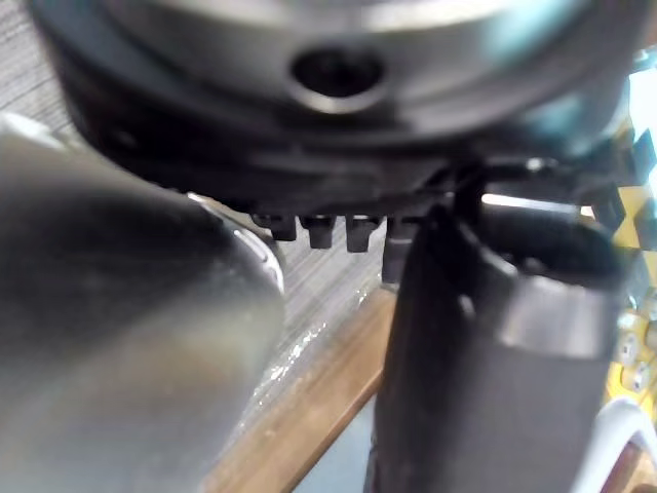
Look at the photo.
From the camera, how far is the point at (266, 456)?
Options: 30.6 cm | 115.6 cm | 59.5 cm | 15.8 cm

59.5 cm

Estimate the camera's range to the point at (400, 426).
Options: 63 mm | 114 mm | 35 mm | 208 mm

63 mm

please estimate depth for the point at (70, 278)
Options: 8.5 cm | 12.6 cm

8.5 cm

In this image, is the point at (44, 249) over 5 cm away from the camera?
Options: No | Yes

Yes

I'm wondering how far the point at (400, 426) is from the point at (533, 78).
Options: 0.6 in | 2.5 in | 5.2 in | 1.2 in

2.5 in

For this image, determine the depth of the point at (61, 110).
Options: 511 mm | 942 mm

511 mm

